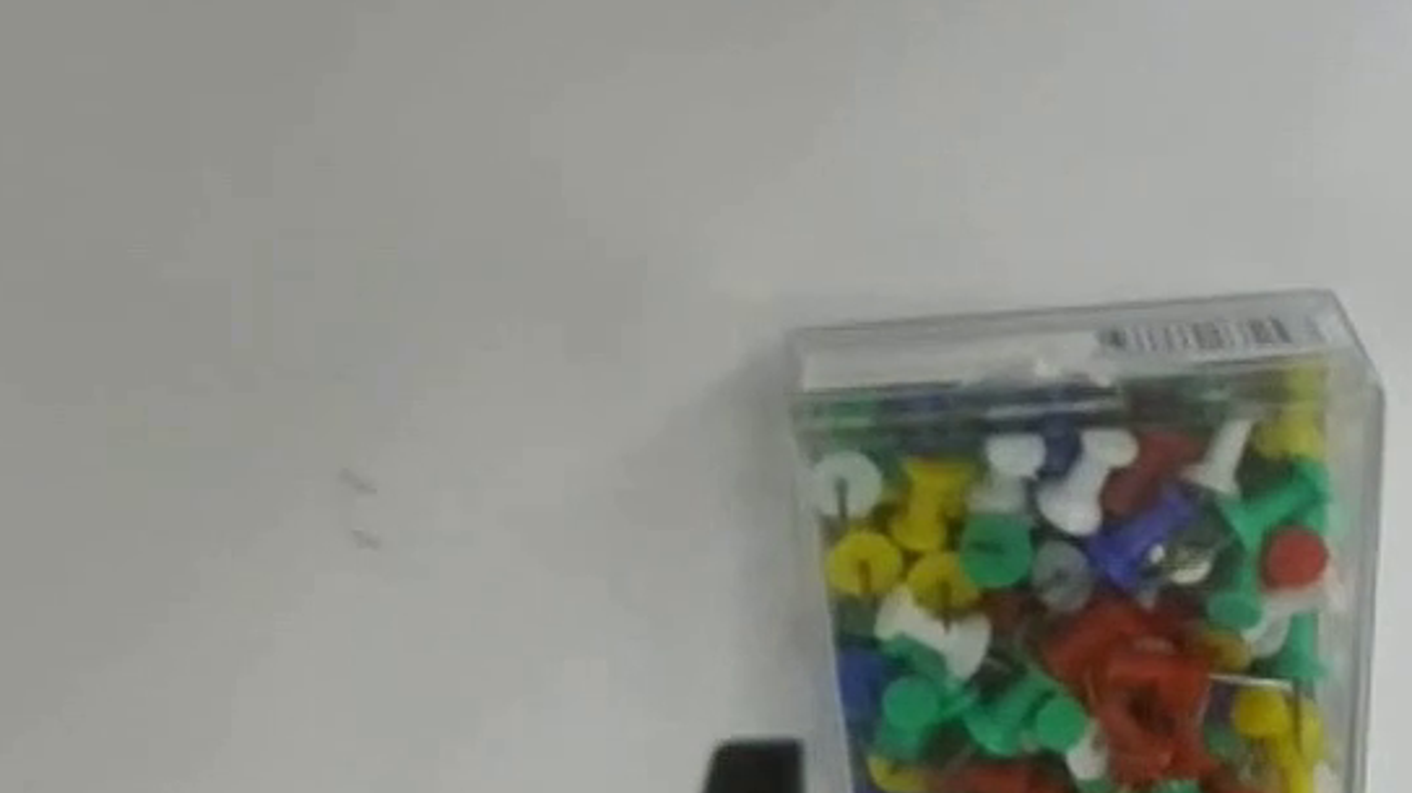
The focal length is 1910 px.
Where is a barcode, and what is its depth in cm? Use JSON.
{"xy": [1197, 341], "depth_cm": 22.2}
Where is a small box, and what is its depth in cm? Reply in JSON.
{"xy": [1093, 656], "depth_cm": 23.1}
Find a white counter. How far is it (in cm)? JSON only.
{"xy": [55, 308], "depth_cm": 22.7}
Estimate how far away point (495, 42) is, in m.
0.211
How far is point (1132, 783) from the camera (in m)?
0.240
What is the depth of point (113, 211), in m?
0.220
